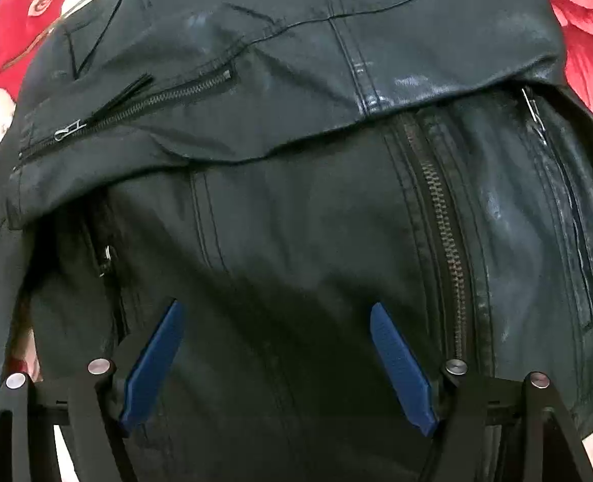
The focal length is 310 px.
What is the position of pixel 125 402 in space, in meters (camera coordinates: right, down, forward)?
(-0.041, 0.040, 0.061)

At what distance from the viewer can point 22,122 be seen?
6.60 inches

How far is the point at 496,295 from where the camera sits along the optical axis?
11.1cm

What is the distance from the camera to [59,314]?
0.154m

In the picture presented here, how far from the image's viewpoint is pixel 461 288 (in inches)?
4.42

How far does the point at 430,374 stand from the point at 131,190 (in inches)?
6.29

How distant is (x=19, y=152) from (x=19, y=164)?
1.4 cm

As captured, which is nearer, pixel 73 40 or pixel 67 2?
pixel 73 40

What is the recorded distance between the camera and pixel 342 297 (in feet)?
0.416

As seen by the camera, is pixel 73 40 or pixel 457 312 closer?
pixel 457 312

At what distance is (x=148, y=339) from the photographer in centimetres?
8.1

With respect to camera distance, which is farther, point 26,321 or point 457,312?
point 26,321

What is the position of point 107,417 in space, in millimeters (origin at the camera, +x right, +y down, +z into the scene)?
(-43, 43, 55)

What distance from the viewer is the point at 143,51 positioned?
148 mm

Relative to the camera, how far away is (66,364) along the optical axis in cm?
14.6

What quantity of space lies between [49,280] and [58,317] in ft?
0.087

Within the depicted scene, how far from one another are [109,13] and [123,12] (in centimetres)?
2.4

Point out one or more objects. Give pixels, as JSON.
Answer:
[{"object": "main zipper", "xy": [446, 251]}, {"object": "black leather jacket", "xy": [304, 191]}]
